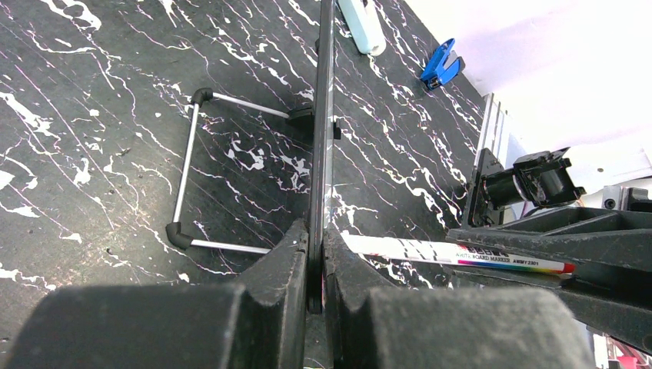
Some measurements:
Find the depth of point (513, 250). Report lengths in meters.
0.150 m.
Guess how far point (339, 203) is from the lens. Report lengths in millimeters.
394 mm.
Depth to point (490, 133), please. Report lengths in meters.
0.706 m.
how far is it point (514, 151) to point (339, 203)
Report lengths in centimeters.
56.9 cm.
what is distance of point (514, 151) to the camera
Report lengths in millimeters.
759 mm.
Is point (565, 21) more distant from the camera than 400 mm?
Yes.
